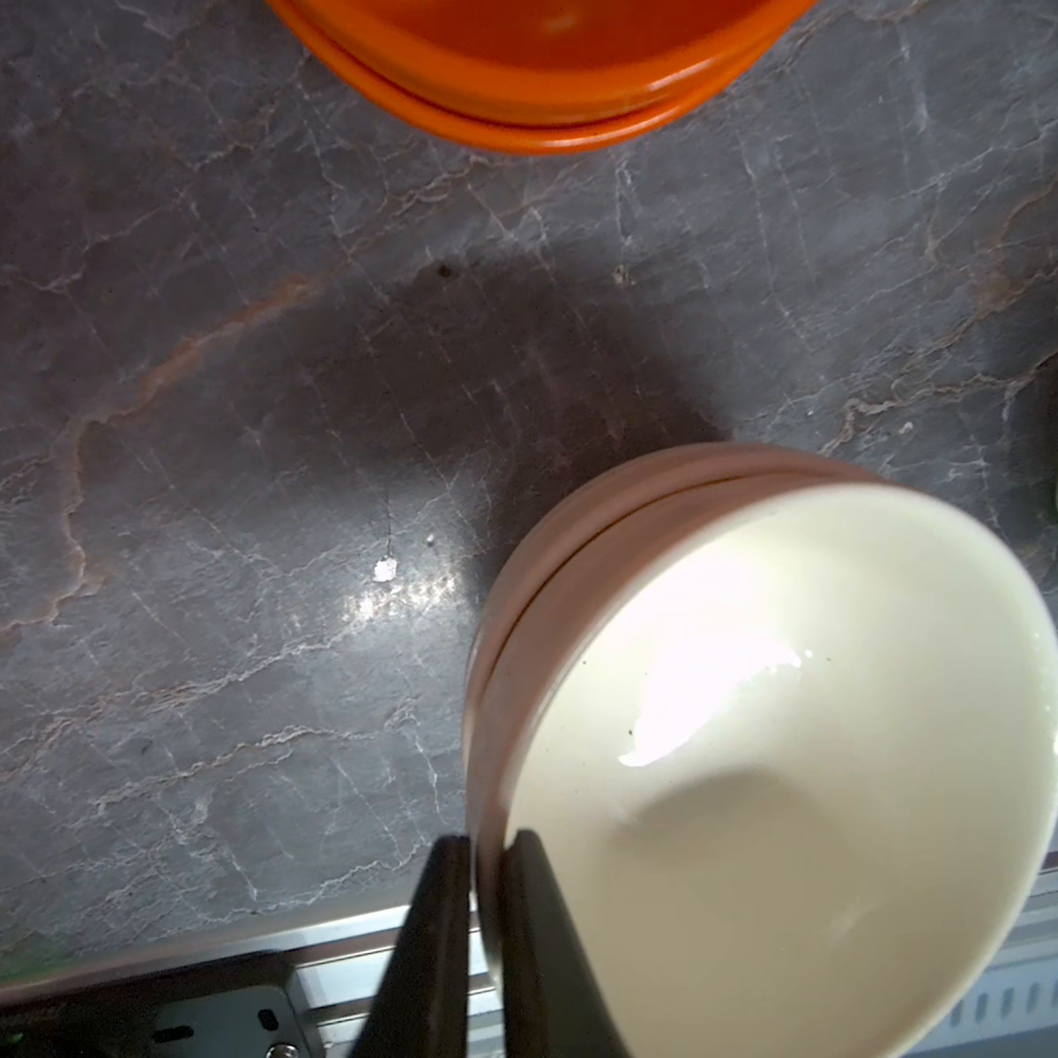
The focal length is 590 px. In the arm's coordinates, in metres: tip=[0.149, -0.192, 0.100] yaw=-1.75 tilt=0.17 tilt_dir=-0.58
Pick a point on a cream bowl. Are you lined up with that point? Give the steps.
Cream bowl: at (771, 718)
Going straight down, the gripper lands at: (487, 859)
Offset right in the picture ≈ 0.074 m
Offset up in the picture ≈ -0.011 m (measured parallel to the ground, though from here the point appears above the landing spot)
Picture right, in the arm's axes = (cos(yaw), sin(yaw)) = (cos(-1.75), sin(-1.75)) = (-0.178, -0.984)
Picture up, in the arm's axes = (-sin(yaw), cos(yaw)) = (0.984, -0.178)
Move = offset right × picture right + offset up × picture up = 0.074 × (-0.178, -0.984) + (-0.011) × (0.984, -0.178) = (-0.024, -0.071) m
Goal = tip + move = (0.149, -0.192) + (-0.024, -0.071) = (0.125, -0.263) m
Distance to move = √((-0.024)² + (-0.071)²) = 0.075 m
Lined up (within 0.02 m)? 0.075 ≥ 0.02, so no
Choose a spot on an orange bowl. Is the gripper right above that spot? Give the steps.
Orange bowl: at (595, 68)
Going straight down, the gripper lands at: (487, 859)
Offset right in the picture ≈ 0.017 m
Offset up in the picture ≈ 0.108 m
Picture right, in the arm's axes = (cos(yaw), sin(yaw)) = (cos(-1.75), sin(-1.75)) = (-0.178, -0.984)
Picture up, in the arm's axes = (-sin(yaw), cos(yaw)) = (0.984, -0.178)
Move = offset right × picture right + offset up × picture up = 0.017 × (-0.178, -0.984) + 0.108 × (0.984, -0.178) = (0.103, -0.036) m
Goal = tip + move = (0.149, -0.192) + (0.103, -0.036) = (0.252, -0.228) m
Distance to move = √(0.103² + (-0.036)²) = 0.109 m
Lined up (within 0.02 m)? 0.109 ≥ 0.02, so no
